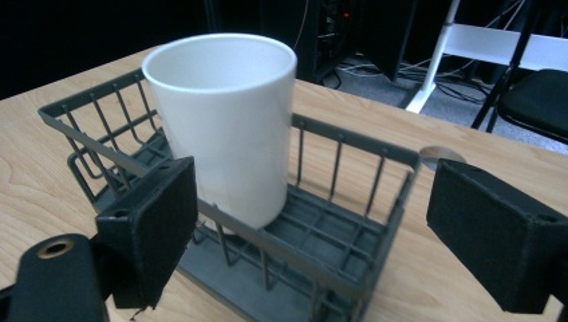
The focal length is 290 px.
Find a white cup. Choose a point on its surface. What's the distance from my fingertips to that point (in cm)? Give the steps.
Where the fingertips would meet: pixel (306, 177), depth: about 11.2 cm
White cup: pixel (221, 75), depth: about 17.8 cm
Ahead = object depth - fingertip depth = 17.8 - 11.2 = 6.6 cm
Right of the fingertips: about -4.7 cm
Down from the fingertips: about -5.9 cm
Straight-line distance = sqrt(ahead^2 + right^2 + down^2) = sqrt(6.6^2 + (-4.7)^2 + (-5.9)^2) = 10.0 cm
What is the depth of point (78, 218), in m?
0.25
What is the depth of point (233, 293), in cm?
18.8
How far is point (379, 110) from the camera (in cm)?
39.6
